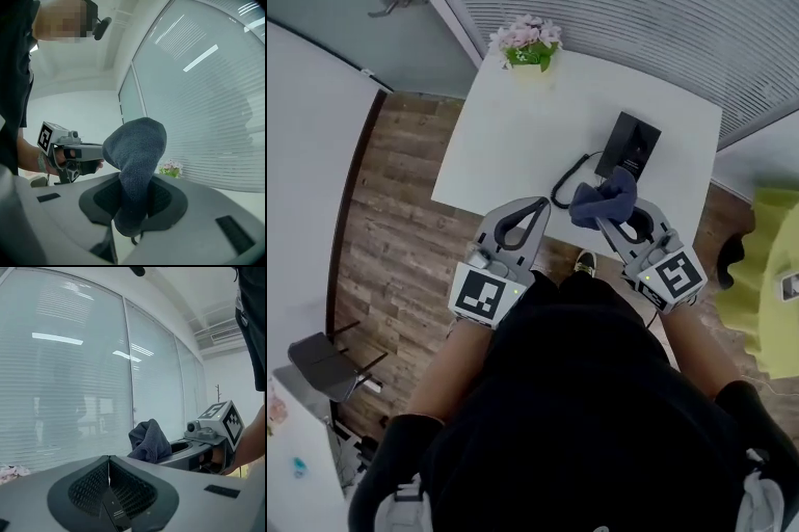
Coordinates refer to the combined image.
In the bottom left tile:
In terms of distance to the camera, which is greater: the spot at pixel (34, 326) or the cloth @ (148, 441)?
spot at pixel (34, 326)
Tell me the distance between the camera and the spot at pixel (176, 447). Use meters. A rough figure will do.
0.21
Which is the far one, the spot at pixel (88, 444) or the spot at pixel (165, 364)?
spot at pixel (165, 364)
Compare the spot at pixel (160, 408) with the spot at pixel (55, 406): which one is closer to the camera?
spot at pixel (55, 406)
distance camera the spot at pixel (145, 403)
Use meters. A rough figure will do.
0.95
